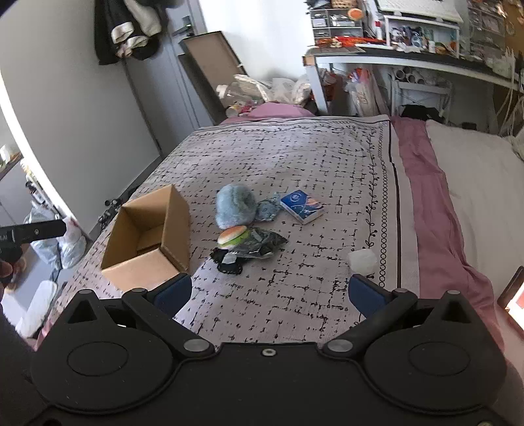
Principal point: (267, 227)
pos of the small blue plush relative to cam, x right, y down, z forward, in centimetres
-6.1, -2.8, 44.3
